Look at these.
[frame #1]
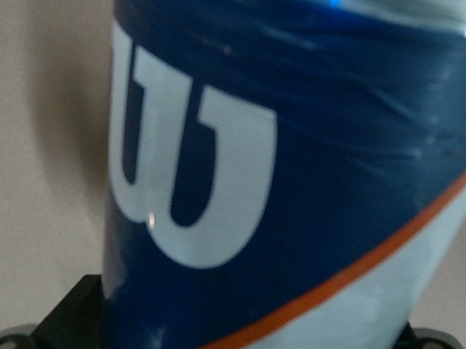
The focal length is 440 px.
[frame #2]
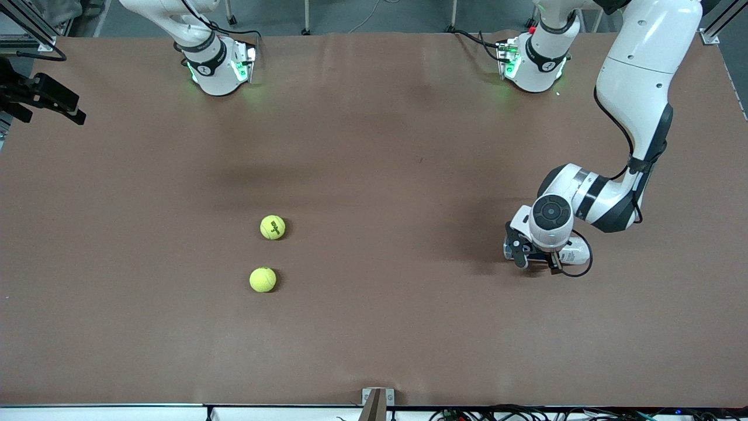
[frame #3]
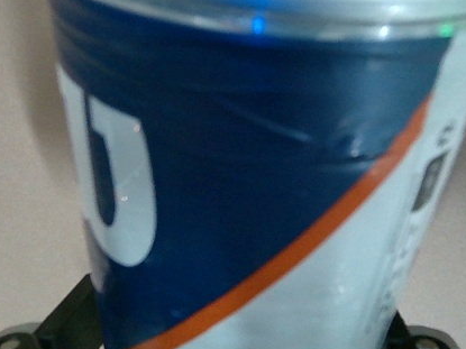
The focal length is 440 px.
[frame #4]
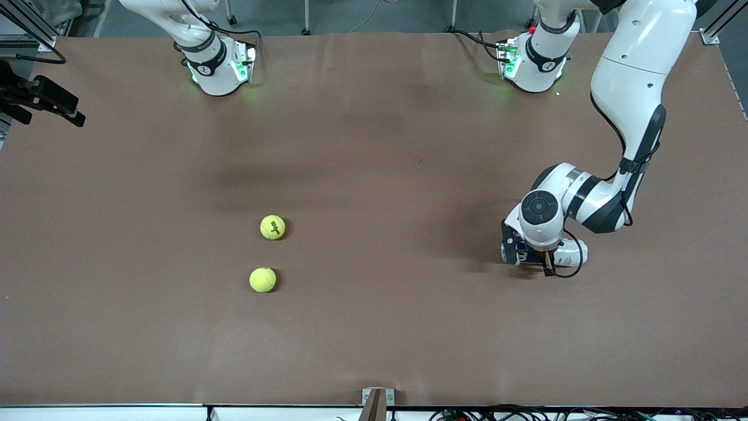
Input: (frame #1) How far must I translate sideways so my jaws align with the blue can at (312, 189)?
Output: The lateral offset of the blue can at (312, 189) from the gripper fingertips is 2.4 centimetres to the right.
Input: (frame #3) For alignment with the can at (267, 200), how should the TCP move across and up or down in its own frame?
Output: Centering the claw on the can at (267, 200) means moving it 1.2 centimetres to the right and 5.2 centimetres up.
